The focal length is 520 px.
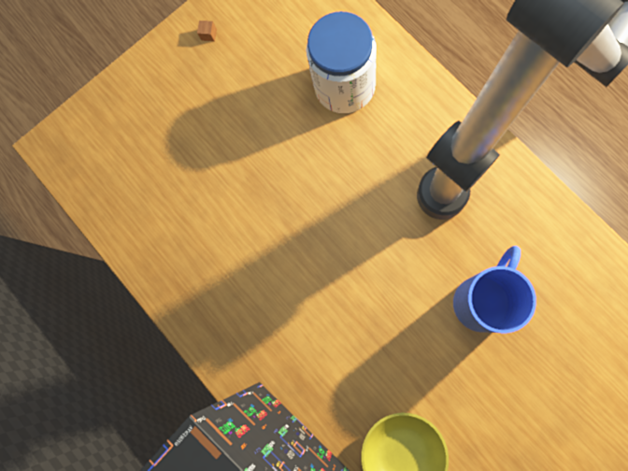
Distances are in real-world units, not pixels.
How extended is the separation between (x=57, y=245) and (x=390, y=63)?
4.329 ft

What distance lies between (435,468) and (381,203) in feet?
1.139

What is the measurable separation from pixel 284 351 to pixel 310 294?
0.083 meters

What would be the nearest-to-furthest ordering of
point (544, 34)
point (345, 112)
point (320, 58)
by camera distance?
1. point (544, 34)
2. point (320, 58)
3. point (345, 112)

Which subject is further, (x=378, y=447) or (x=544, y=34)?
(x=378, y=447)

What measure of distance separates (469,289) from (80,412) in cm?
56.1

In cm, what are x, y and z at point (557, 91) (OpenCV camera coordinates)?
(75.3, -44.7, 158.9)

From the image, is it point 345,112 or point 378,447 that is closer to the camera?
point 378,447

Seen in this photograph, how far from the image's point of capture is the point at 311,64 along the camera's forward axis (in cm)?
65.5

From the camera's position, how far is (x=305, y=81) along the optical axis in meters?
0.765

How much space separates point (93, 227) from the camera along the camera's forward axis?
0.760 meters

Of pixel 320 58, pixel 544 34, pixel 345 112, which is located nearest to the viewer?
pixel 544 34

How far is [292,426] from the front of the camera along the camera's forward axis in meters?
0.637

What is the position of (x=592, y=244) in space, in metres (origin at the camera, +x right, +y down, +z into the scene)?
(0.372, 0.012, 0.682)

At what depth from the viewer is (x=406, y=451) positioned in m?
0.659

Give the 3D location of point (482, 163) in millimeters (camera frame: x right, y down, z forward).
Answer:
(170, -73, 520)

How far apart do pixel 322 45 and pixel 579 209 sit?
403 mm

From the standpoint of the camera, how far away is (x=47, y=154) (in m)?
0.788

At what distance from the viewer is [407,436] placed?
662 mm

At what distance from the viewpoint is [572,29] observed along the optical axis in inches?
13.43

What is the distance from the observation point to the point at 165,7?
178.0 centimetres

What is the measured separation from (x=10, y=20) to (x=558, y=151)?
1851 millimetres
